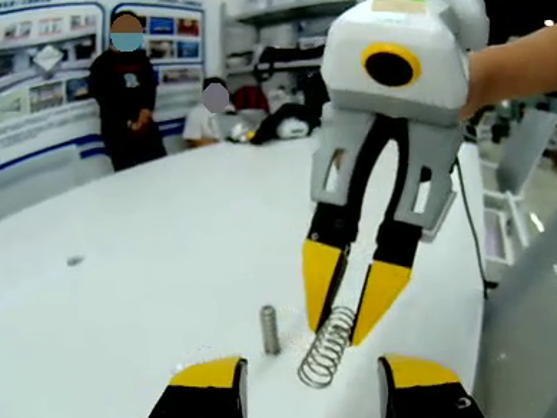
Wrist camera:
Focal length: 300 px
point x=189, y=75 distance from viewpoint (meters) ... 2.49
the pin @ x=267, y=329 camera depth (meters) ... 0.26
point x=228, y=40 range from camera (meters) ... 2.73
3D distance between point x=312, y=13 and the pin @ x=267, y=329 (meters) ... 2.97
